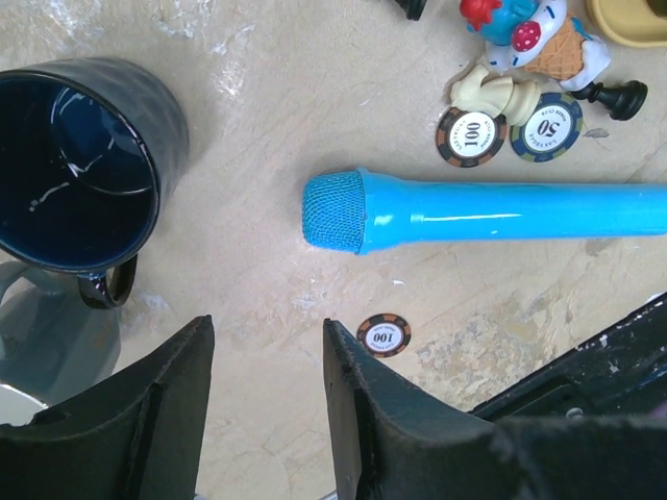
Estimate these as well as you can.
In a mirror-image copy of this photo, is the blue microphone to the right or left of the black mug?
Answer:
left
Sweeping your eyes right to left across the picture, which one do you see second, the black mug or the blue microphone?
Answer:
the black mug
